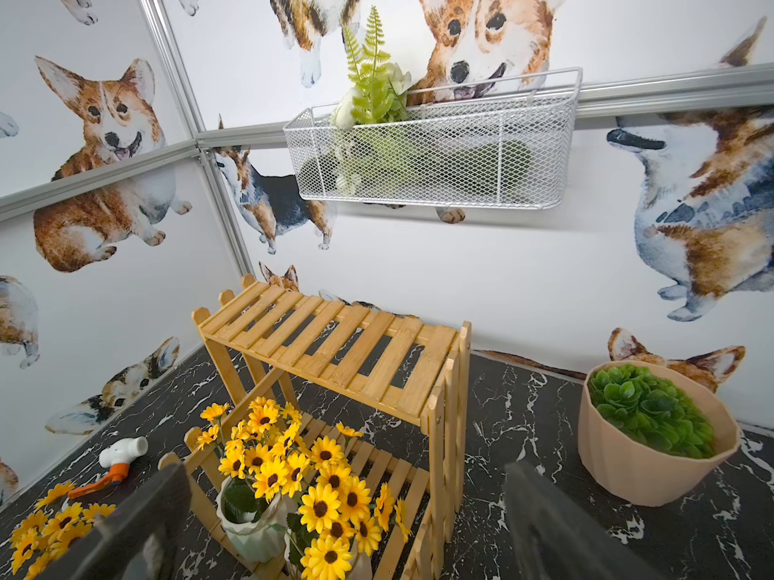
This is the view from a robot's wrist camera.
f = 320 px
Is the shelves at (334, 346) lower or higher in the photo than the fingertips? higher
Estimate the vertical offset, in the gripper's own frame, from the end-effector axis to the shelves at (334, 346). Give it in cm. down 9.7
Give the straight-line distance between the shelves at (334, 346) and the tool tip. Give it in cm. 22.3
